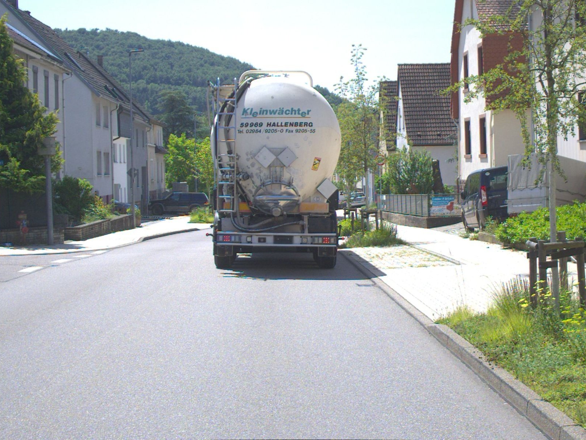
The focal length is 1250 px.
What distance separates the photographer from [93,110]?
2679 inches

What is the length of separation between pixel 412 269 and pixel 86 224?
23149mm

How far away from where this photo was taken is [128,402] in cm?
938

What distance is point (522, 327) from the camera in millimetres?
11601

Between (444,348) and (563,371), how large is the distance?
3.08 meters

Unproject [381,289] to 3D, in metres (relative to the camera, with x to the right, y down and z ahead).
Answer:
(1.44, 1.12, 20.40)

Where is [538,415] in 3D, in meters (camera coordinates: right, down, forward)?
(1.67, 1.31, 8.50)

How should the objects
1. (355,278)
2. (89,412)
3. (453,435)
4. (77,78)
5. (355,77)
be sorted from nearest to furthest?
(453,435) → (89,412) → (355,278) → (355,77) → (77,78)

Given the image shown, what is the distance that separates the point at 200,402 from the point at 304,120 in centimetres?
1414

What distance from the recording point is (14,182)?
121ft

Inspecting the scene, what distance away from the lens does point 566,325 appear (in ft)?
37.1

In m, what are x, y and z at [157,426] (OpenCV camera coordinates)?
(-0.90, 1.36, 8.37)

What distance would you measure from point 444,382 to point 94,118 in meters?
59.2

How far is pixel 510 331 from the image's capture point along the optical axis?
38.2 feet

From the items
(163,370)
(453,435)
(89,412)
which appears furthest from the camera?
(163,370)

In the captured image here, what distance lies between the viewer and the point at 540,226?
28.5 meters

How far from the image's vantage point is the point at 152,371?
11171 millimetres

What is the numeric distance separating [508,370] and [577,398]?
1.61m

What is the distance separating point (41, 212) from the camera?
37.9 m

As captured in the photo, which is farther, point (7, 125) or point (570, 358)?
point (7, 125)

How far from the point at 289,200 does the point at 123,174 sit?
174 ft

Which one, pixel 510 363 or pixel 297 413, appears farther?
pixel 510 363

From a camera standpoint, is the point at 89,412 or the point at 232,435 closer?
the point at 232,435
